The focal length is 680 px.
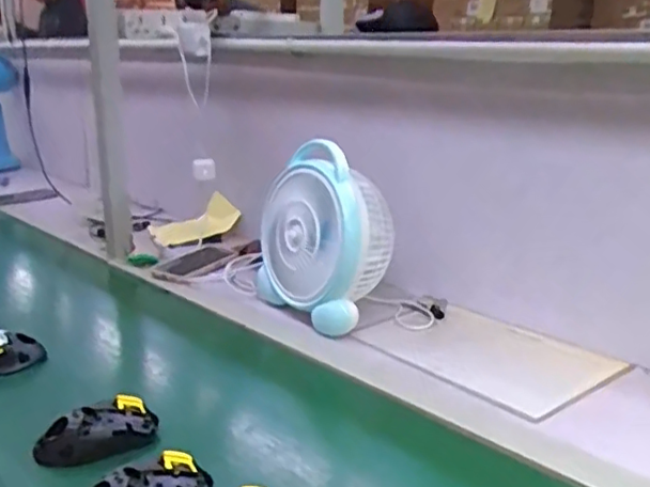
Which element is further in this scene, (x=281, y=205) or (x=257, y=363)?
(x=257, y=363)

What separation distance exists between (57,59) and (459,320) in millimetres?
1129

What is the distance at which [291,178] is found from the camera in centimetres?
102.1

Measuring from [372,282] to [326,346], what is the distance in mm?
118

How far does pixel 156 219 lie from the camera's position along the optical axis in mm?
1685

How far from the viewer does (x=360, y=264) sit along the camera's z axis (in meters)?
0.945

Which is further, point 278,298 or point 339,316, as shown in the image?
point 278,298

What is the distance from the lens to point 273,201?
3.429 ft

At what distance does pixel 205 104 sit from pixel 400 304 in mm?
628

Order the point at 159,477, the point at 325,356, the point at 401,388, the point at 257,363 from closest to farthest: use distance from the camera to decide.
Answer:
1. the point at 159,477
2. the point at 401,388
3. the point at 325,356
4. the point at 257,363

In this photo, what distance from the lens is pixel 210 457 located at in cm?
120.5

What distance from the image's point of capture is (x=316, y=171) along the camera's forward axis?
3.286 ft

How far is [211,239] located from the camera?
1.448 metres

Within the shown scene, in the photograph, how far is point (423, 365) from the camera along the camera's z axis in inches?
36.06

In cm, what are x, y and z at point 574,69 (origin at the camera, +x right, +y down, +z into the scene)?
(30.2, -21.0, 82.1)

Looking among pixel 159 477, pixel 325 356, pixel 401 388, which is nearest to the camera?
pixel 159 477

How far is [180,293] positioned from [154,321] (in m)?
0.064

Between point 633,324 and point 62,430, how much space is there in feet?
2.331

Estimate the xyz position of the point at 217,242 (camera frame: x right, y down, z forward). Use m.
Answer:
(-0.231, -0.001, 1.458)

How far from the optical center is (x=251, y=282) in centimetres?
118.1

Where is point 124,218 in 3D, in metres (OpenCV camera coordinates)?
(-0.448, -0.056, 1.517)

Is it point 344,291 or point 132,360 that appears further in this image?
point 132,360

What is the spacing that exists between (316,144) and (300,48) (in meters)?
0.250
